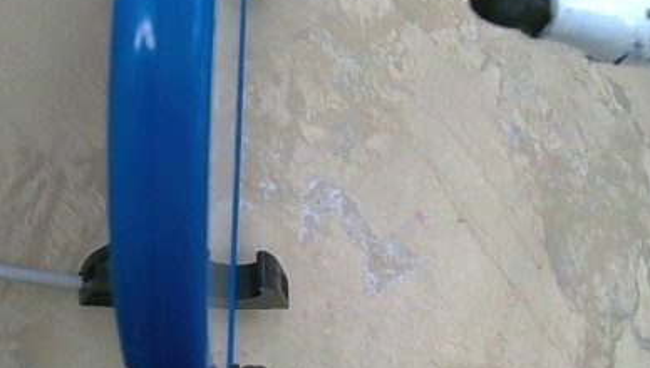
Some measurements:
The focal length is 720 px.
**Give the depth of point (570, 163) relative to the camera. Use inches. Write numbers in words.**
fifteen inches

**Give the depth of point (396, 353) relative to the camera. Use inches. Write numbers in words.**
eleven inches

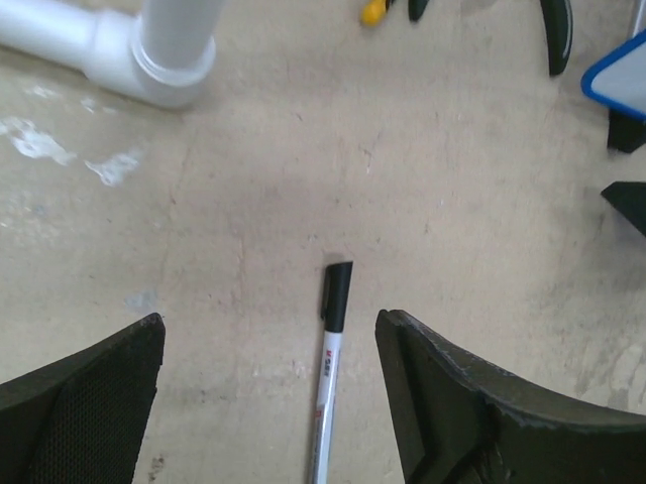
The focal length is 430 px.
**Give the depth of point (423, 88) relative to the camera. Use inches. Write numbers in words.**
eleven inches

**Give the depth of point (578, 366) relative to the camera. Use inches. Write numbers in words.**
thirteen inches

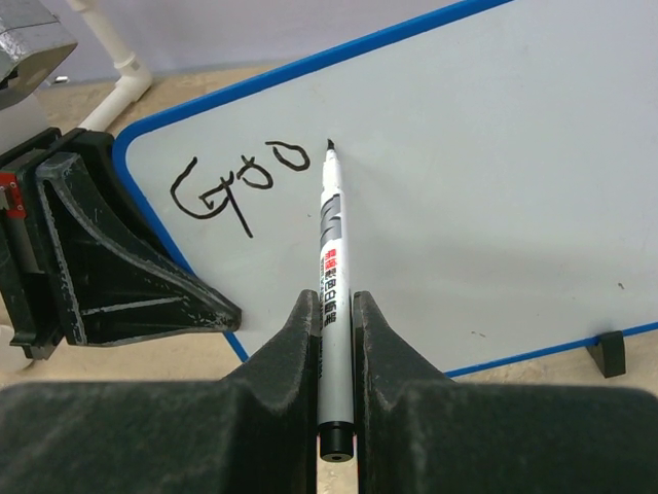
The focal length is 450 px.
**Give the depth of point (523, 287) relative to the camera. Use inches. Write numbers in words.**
ten inches

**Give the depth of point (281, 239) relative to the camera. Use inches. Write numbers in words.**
nine inches

